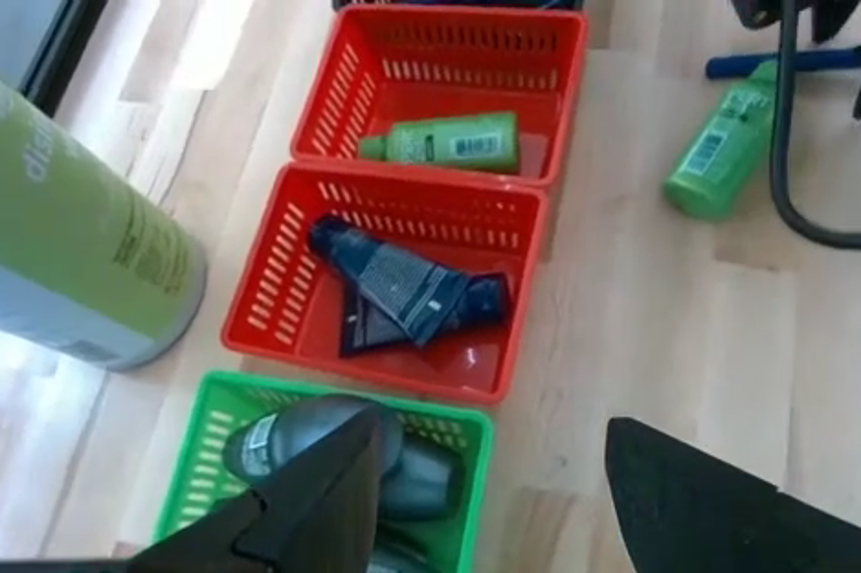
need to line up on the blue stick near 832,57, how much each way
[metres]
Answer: 0.219 m right, then 0.091 m up
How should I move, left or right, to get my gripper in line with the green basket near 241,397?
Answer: left
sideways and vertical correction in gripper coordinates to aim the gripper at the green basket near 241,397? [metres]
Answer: 0.115 m left, then 0.081 m down
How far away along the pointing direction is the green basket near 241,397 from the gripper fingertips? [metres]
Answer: 0.185 m
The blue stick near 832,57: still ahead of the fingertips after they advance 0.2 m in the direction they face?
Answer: yes
